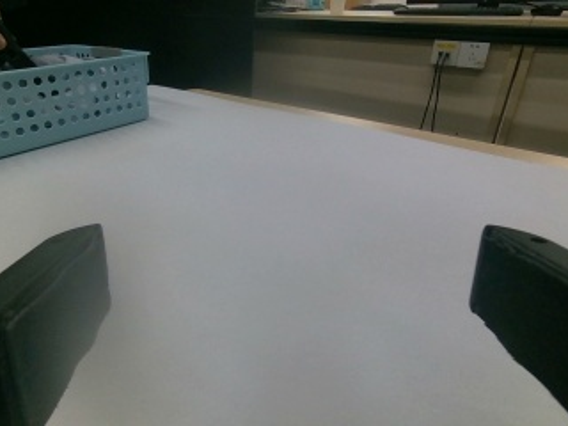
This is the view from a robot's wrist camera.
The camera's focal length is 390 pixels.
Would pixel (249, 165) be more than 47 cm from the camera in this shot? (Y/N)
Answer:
N.
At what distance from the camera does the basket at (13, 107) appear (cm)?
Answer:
About 36.8 cm.
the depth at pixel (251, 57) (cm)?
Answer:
About 141.6 cm.
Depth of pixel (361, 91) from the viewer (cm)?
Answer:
About 155.7 cm.
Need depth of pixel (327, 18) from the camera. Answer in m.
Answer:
About 1.442 m.
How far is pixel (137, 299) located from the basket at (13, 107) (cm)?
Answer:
About 29.2 cm.
